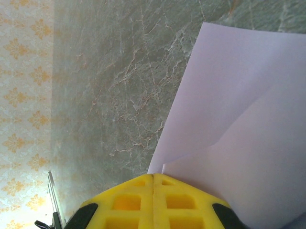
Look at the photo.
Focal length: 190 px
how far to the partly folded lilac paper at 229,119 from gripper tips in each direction 2.8 cm to the right, 3.9 cm up and 0.6 cm back, gripper frame.
